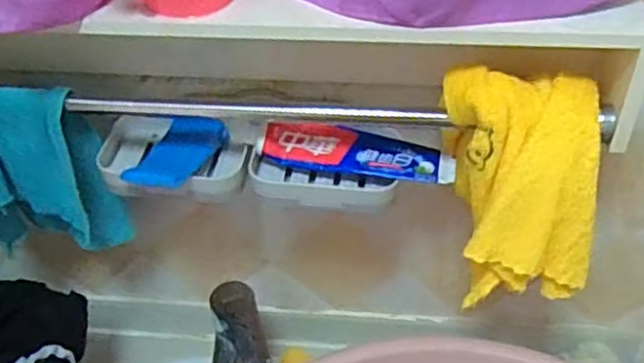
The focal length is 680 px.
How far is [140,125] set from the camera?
0.633 m

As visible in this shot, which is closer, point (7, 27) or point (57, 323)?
point (7, 27)

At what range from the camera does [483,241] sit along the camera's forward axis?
20.13 inches

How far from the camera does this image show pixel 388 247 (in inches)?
30.00

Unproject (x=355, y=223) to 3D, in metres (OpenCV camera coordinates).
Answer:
(0.037, 0.047, 0.747)

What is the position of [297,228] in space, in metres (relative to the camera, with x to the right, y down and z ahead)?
(-0.027, 0.052, 0.744)

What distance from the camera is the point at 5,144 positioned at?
1.882 ft

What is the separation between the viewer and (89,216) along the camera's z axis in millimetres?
619

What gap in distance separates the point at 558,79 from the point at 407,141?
0.478 feet

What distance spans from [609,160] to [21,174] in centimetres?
53.8

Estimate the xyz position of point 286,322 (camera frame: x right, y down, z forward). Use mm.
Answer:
(-43, 170, 816)

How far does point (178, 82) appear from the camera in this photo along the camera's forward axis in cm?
63.0

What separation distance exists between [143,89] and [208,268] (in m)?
0.261

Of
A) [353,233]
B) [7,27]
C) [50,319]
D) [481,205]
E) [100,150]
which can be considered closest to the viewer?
[7,27]

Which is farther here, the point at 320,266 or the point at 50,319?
the point at 320,266

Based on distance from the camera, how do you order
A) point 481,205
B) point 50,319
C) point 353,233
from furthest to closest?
point 353,233 → point 50,319 → point 481,205

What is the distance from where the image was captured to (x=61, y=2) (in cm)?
46.7

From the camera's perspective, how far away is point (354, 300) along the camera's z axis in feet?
2.644

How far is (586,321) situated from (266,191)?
1.390ft

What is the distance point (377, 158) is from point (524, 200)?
13.2cm

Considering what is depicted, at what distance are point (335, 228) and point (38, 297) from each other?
310 millimetres

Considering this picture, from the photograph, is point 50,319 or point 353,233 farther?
point 353,233

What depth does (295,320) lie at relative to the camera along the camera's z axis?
816 mm
